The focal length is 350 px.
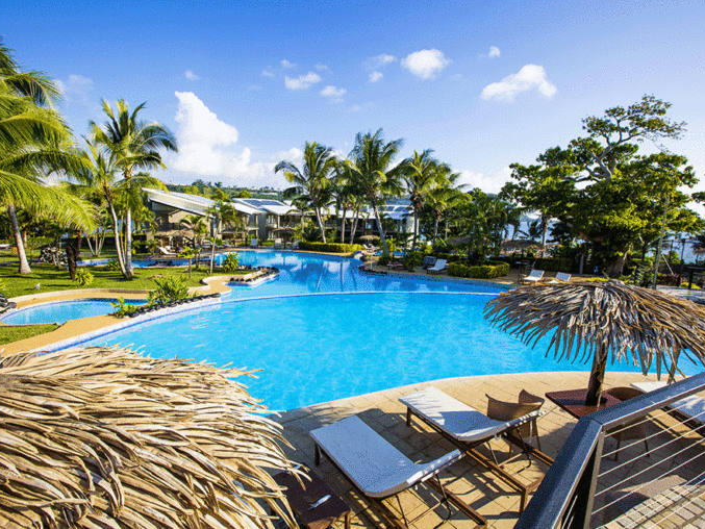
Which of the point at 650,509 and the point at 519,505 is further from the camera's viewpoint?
the point at 519,505

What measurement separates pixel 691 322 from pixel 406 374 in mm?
5100

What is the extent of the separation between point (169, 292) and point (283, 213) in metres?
27.9

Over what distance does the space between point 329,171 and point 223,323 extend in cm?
2020

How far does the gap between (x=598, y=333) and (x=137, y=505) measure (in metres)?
4.07

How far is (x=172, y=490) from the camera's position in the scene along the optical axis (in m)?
1.48

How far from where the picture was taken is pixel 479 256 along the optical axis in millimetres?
20912

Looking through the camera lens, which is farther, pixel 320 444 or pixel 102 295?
pixel 102 295

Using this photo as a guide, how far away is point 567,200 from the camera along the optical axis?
1815 cm

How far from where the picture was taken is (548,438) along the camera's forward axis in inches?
168

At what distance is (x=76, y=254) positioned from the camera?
15807 millimetres

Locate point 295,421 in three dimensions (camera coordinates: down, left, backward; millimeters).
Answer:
(2119, 769, -4709)

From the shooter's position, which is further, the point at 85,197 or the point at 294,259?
the point at 294,259

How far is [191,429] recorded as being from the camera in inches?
65.5

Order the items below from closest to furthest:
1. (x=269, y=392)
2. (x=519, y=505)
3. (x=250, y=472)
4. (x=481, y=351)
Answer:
(x=250, y=472) < (x=519, y=505) < (x=269, y=392) < (x=481, y=351)

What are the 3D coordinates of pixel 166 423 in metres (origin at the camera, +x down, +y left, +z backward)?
(0.74, 0.87, -1.64)

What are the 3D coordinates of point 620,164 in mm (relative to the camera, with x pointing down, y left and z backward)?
(-5591, -14899, -19010)

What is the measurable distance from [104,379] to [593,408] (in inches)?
191

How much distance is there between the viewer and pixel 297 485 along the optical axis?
295cm

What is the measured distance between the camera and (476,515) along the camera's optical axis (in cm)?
284

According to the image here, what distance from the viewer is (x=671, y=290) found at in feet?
49.0

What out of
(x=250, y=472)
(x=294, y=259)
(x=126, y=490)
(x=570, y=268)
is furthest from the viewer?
(x=294, y=259)

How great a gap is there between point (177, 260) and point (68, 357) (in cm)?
2425
